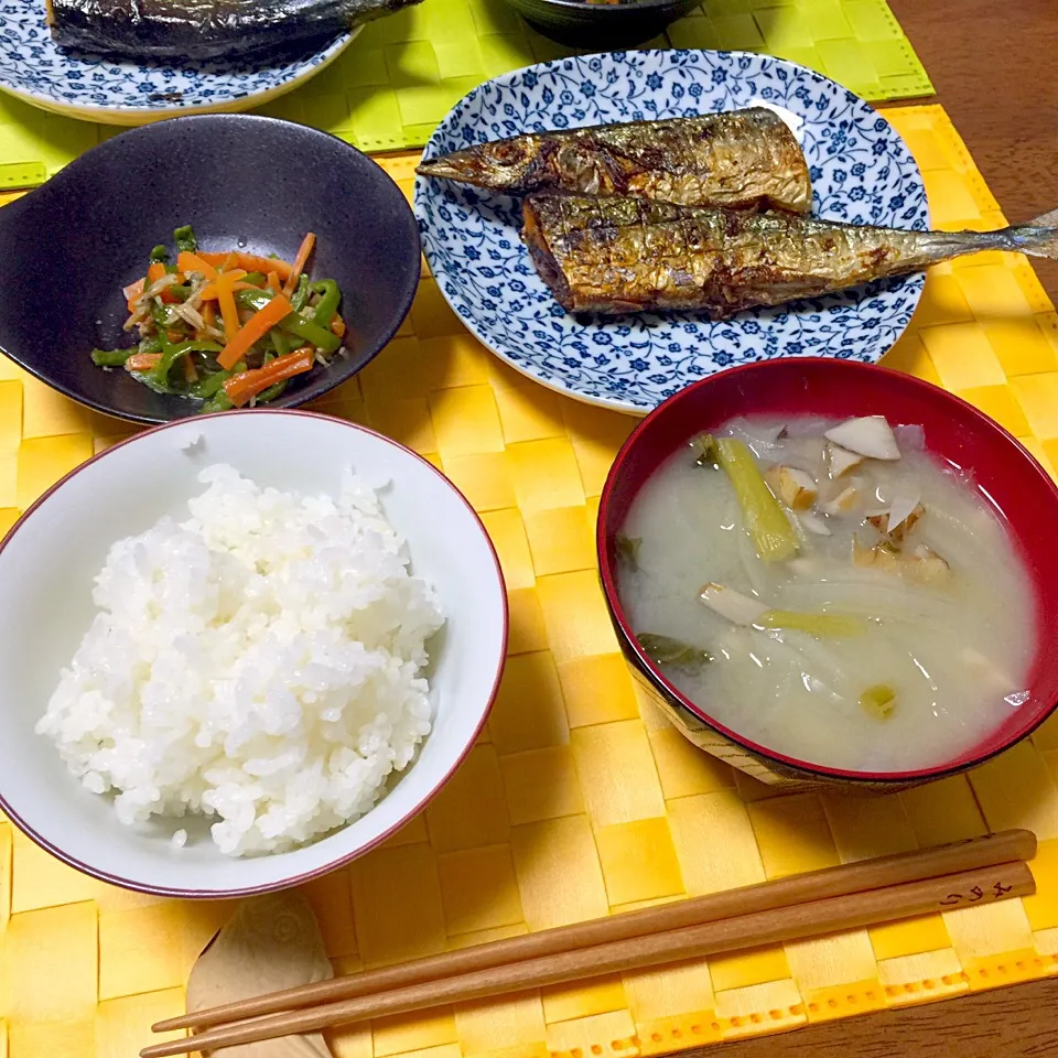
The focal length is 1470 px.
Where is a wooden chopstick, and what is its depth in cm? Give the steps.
Position in the image: (636, 922)
Edges: (153, 1028), (1033, 837)
Size in pixels = √((1033 − 153)² + (1028 − 837)²) = 900 px
True size ≈ 23.6 cm
Depth = focal length × true size ÷ size in pixels = 1470 × 23.6 ÷ 900 = 38.5 cm
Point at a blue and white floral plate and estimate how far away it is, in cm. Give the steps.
Position in the image: (662, 342)
Edges: (424, 240), (922, 205)
Size in pixels = √((922 − 424)² + (240 − 205)²) = 499 px
True size ≈ 17.7 cm
Depth = focal length × true size ÷ size in pixels = 1470 × 17.7 ÷ 499 = 52.1 cm
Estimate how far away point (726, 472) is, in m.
0.425
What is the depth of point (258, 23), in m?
0.542
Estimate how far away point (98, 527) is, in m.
0.392
